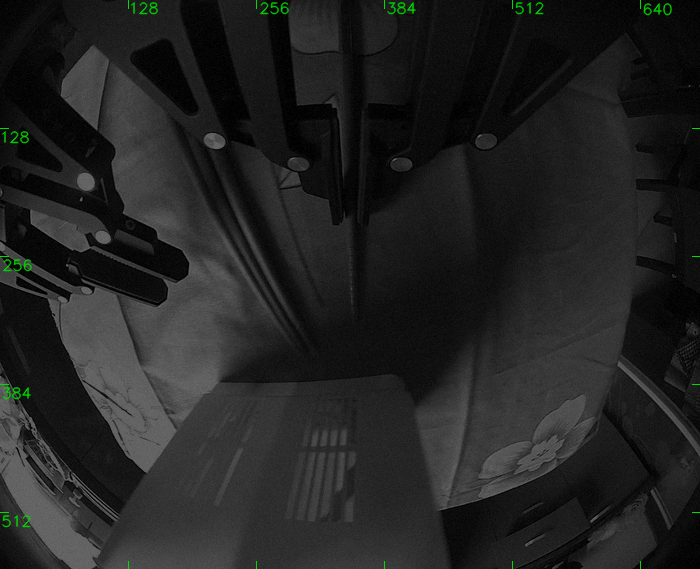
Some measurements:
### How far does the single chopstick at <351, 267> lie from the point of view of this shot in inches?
5.3

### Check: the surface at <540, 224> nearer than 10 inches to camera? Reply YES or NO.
YES

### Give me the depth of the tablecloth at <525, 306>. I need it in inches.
5.6

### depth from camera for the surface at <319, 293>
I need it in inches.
5.6

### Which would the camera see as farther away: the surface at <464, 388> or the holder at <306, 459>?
surface at <464, 388>

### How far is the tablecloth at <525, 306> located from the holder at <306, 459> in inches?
5.8

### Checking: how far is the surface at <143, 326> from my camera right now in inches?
6.1

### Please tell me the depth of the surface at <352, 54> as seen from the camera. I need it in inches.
4.1

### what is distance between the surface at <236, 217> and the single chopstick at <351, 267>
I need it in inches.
2.6

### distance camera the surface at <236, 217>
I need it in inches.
5.1

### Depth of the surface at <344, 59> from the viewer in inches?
4.1

